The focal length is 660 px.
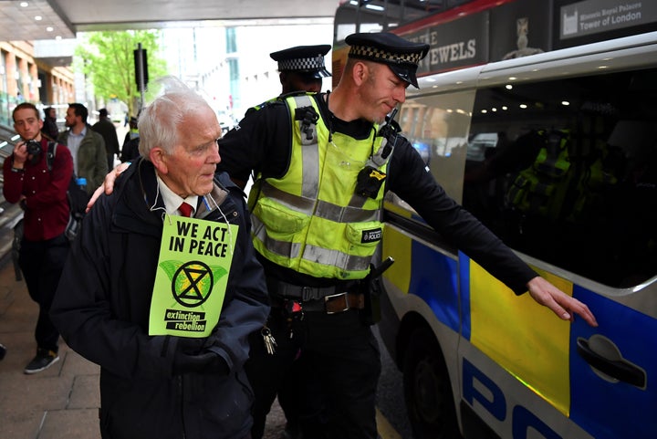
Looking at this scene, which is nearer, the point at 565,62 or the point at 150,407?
the point at 150,407

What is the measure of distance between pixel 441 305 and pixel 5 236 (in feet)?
22.0

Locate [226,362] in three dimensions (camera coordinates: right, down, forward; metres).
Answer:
(-0.26, 0.37, 1.70)

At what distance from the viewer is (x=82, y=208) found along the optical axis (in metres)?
4.45

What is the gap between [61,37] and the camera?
21.0 m

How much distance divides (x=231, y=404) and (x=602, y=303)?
1110mm

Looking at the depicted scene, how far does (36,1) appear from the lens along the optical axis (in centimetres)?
1455

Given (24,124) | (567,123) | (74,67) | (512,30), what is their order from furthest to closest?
(74,67)
(512,30)
(24,124)
(567,123)

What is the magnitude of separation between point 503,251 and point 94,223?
1.35 metres

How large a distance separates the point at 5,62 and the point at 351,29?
26.5 metres

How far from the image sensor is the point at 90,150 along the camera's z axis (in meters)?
7.20

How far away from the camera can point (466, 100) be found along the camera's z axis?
287 centimetres

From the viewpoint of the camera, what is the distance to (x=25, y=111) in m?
4.04

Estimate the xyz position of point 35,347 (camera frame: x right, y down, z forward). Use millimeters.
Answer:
(-2110, 919, 4715)

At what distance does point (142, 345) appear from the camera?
165cm

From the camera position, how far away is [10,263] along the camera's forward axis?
7184mm

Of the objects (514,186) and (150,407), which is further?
(514,186)

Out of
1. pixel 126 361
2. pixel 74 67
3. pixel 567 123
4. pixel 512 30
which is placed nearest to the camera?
pixel 126 361

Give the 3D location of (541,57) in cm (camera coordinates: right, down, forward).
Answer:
(78, -59, 240)

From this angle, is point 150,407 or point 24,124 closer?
point 150,407

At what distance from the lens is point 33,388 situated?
4012mm

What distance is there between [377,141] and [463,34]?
4.05 meters

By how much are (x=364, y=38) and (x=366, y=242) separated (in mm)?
726
